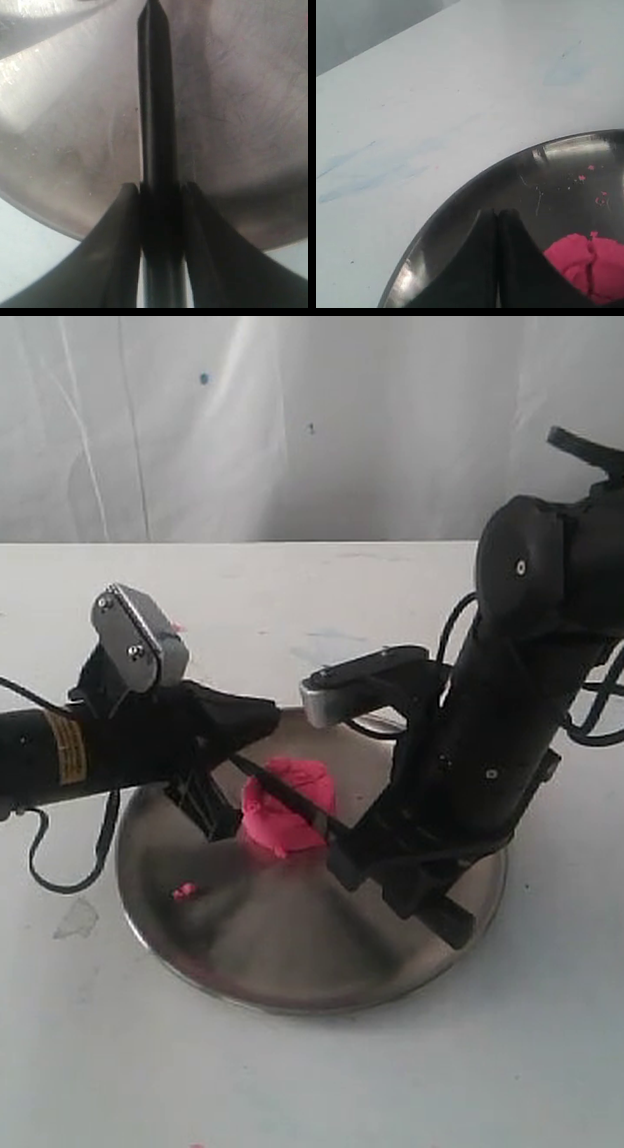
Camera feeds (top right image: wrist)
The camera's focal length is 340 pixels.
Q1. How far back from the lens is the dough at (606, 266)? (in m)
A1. Roughly 0.141 meters from the viewpoint.

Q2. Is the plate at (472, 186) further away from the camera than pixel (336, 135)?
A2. Nope.

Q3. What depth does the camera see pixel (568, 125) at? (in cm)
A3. Estimated at 27.4 centimeters.

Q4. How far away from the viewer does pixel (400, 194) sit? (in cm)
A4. Around 24.6 centimeters.

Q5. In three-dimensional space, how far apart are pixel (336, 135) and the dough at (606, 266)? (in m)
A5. Straight line: 0.259 meters.

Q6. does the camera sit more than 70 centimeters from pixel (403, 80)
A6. Nope.

